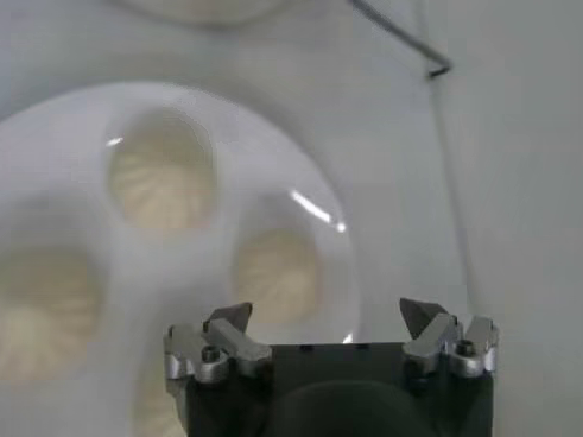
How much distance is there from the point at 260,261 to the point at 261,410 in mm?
225

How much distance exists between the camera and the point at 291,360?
0.16 meters

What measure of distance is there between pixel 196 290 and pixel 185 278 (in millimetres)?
13

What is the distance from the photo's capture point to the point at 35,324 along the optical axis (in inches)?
10.33

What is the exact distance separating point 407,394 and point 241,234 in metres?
0.24

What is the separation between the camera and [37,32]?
32.1 centimetres

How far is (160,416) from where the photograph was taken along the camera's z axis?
0.27 metres

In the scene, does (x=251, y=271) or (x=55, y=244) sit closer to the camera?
(x=55, y=244)

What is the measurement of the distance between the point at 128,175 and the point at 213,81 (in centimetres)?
13.5

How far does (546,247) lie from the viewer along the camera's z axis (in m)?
0.38

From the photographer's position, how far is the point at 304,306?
0.36m

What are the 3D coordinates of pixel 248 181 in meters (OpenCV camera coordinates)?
(-0.038, -0.034, 0.363)

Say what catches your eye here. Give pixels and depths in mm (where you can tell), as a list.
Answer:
- baozi [277, 277]: 358 mm
- power cord [404, 37]

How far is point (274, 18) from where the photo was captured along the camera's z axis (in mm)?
453

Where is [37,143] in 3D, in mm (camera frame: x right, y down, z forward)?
(-174, -52, 280)

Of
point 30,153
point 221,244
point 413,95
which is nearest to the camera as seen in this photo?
point 30,153

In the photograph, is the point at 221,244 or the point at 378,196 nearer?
the point at 221,244

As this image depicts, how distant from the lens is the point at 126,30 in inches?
14.10
